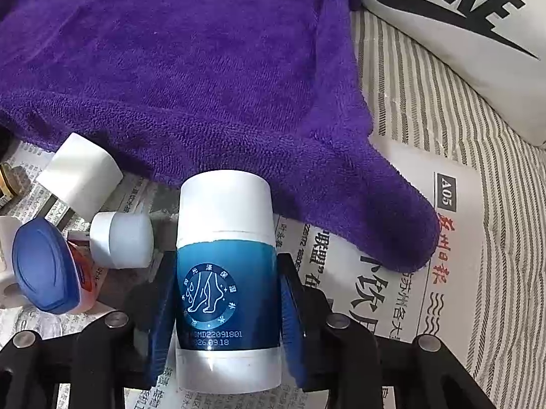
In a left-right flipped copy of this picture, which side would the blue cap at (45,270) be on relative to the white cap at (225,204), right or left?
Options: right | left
right
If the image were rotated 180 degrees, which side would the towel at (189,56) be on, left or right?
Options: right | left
right
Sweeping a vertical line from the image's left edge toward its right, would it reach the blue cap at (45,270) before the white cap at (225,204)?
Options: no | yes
yes
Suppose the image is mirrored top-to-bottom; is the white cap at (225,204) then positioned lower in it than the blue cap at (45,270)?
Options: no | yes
yes
